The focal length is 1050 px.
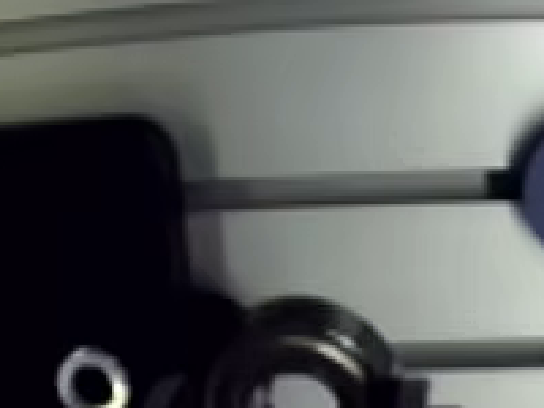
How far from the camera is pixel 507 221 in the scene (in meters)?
0.283

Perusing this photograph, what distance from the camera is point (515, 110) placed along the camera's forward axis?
275 millimetres

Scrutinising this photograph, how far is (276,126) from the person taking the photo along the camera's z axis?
0.289 metres

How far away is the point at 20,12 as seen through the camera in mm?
293

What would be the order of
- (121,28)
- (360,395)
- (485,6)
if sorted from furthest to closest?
(121,28), (485,6), (360,395)

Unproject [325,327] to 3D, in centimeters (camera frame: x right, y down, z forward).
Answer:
(0.9, 2.1, 17.6)

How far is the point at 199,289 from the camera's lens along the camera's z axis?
304 mm

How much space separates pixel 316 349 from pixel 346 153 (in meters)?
0.119

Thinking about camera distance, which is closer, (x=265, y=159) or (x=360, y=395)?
(x=360, y=395)

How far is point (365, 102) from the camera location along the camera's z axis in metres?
0.282

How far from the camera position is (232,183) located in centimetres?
30.1

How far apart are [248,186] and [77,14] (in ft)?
0.230

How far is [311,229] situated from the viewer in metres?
0.294

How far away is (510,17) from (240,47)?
0.073 meters

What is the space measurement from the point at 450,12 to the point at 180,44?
7.4 cm

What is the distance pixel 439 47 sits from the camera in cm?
27.5

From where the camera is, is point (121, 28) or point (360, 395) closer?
point (360, 395)

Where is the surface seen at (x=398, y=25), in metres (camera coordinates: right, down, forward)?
(0.033, -0.048, 0.276)

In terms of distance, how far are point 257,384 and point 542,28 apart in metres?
0.141

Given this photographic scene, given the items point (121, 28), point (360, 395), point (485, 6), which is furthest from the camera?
point (121, 28)

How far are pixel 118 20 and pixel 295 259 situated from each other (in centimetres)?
8.6

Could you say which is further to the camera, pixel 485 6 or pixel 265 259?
pixel 265 259

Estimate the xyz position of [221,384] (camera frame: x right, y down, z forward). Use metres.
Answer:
(-0.009, 0.031, 0.179)
